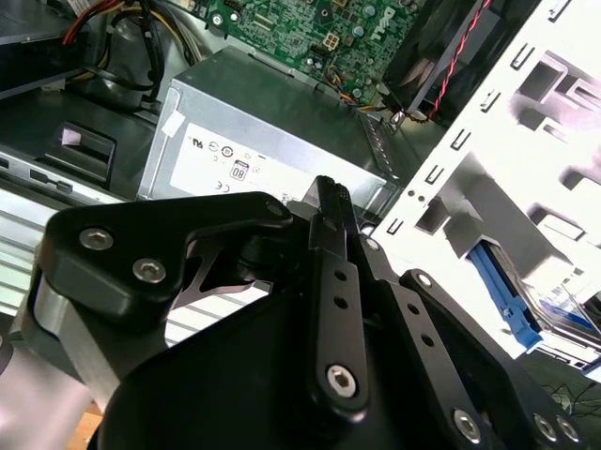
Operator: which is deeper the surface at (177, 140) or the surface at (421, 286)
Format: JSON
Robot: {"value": "surface at (177, 140)"}
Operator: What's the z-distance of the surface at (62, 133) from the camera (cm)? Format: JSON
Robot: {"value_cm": 21}
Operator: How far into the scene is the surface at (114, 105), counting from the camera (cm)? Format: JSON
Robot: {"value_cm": 34}
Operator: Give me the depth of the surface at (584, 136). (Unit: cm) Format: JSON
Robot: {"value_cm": 35}
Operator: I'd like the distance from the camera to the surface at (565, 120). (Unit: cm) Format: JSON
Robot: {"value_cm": 34}
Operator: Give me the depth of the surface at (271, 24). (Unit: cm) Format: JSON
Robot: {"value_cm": 30}
